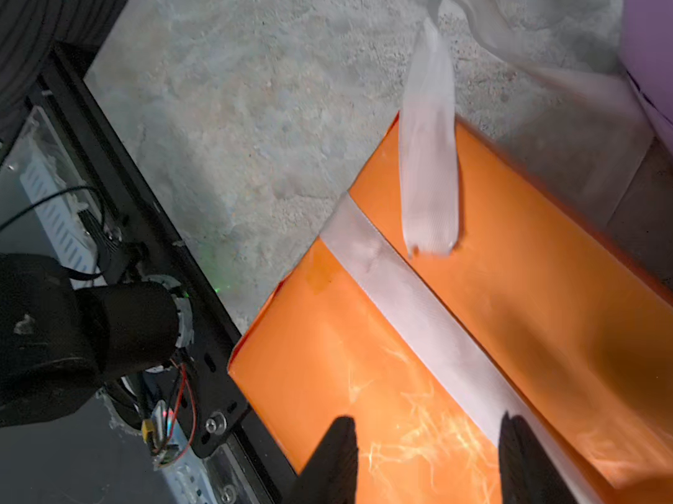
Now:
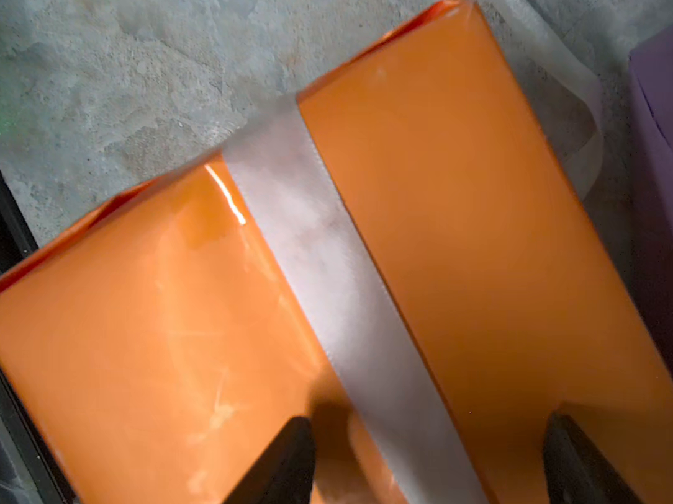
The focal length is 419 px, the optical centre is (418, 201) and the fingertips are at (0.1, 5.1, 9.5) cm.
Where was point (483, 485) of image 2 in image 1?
[531, 409]
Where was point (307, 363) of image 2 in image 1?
[392, 345]
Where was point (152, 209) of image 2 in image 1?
[294, 280]
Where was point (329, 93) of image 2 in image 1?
[362, 179]
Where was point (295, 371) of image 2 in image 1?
[387, 353]
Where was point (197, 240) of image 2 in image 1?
[318, 288]
